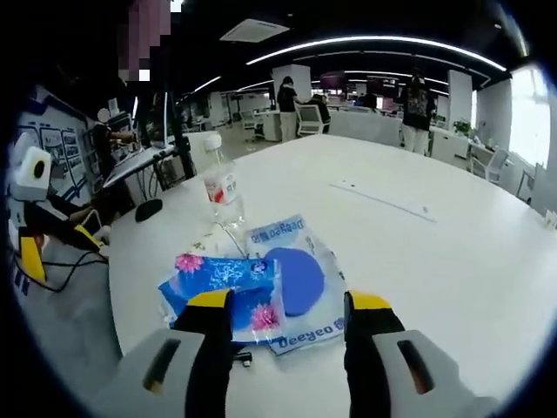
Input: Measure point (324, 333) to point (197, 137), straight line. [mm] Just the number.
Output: 2220
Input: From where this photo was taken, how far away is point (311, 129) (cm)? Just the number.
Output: 282.3
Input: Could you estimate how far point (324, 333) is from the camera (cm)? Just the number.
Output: 15.7
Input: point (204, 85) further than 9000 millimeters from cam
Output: No
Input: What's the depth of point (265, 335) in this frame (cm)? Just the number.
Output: 16.1
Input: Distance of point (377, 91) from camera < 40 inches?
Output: No
